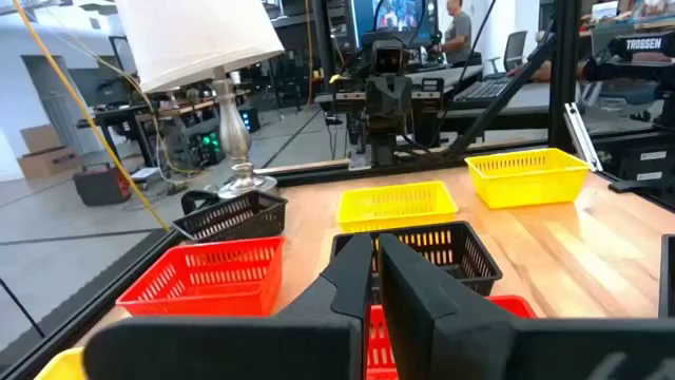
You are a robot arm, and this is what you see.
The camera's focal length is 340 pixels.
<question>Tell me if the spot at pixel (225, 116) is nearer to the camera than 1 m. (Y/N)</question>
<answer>Y</answer>
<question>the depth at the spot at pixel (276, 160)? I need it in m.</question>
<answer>~4.37 m</answer>
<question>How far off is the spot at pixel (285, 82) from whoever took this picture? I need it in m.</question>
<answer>~5.23 m</answer>
